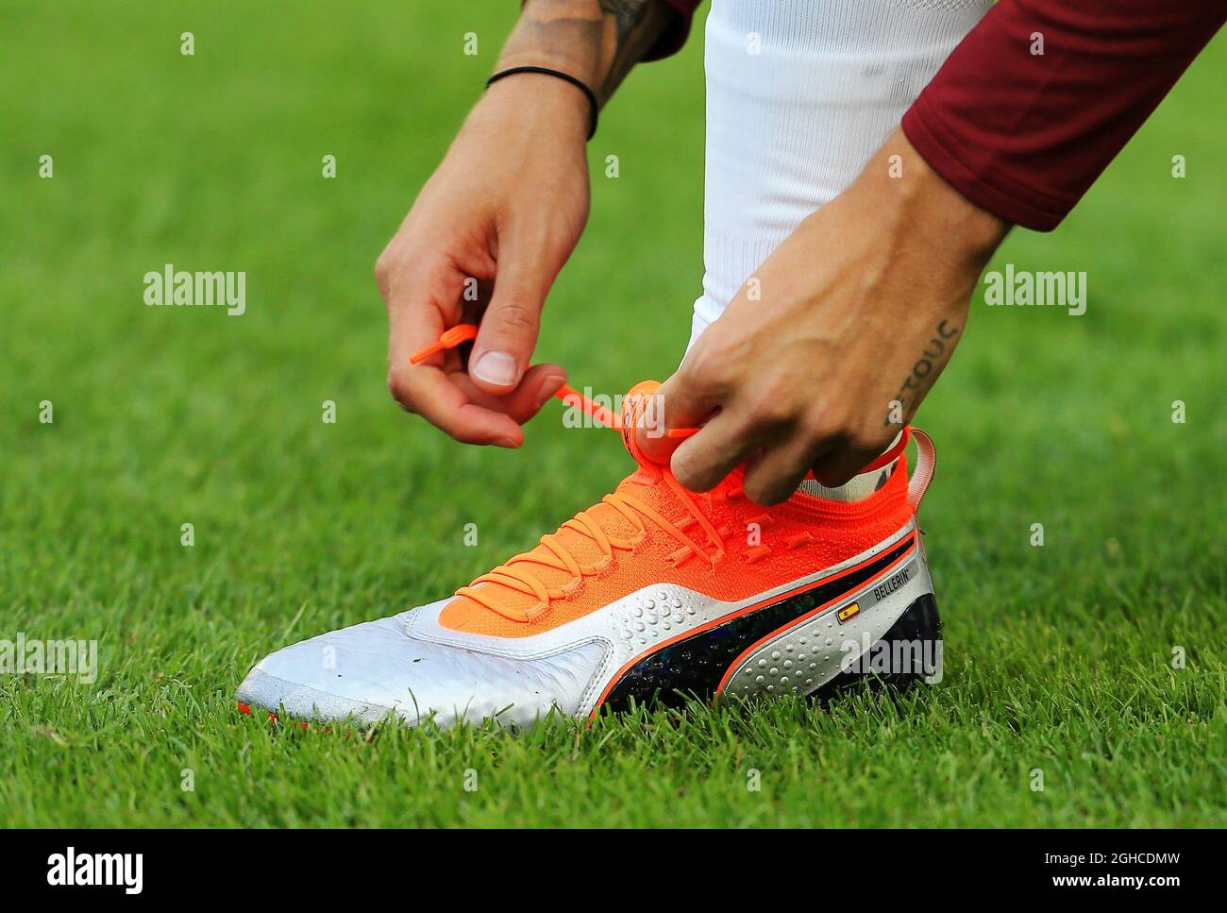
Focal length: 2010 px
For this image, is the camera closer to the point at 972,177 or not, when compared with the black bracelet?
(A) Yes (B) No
A
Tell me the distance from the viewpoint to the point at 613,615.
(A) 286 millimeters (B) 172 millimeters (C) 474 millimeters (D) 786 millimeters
D
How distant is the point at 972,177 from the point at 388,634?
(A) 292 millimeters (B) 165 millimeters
A
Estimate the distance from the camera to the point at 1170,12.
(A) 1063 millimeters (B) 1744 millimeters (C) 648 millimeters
C
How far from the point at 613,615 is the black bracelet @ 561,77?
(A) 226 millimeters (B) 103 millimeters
A
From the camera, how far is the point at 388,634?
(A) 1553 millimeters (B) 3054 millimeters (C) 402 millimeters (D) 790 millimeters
D
